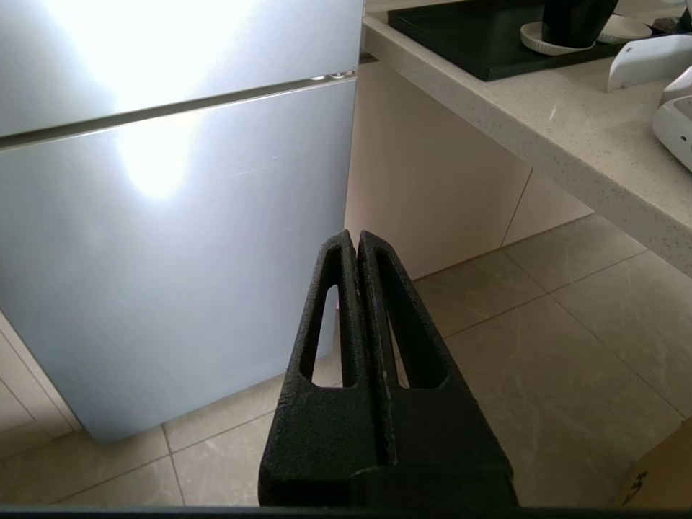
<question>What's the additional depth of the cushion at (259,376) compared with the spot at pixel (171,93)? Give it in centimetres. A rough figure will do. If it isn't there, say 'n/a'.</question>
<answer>n/a</answer>
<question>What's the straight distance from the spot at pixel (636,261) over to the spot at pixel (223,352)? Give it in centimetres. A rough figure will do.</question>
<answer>About 142 cm</answer>
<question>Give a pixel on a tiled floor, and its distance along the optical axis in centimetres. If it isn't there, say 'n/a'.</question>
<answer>(545,338), 140 cm</answer>
